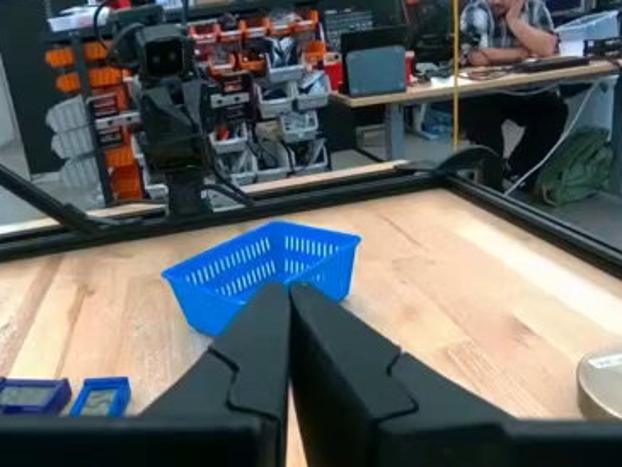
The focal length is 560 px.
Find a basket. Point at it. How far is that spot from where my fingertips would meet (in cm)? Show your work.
Where the fingertips would meet: at (285, 303), depth ≈ 10.9 cm
Basket: at (287, 251), depth ≈ 56.2 cm
Ahead = object depth − fingertip depth = 56.2 − 10.9 = 45.3 cm
Right of the fingertips ≈ 4.6 cm
Down from the fingertips ≈ 2.4 cm
Total distance = √(ahead² + right² + down²) = √(45.3² + 4.6² + 2.4²) = 45.6 cm
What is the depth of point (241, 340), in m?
0.077
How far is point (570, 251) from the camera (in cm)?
53.7
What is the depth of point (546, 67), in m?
2.316
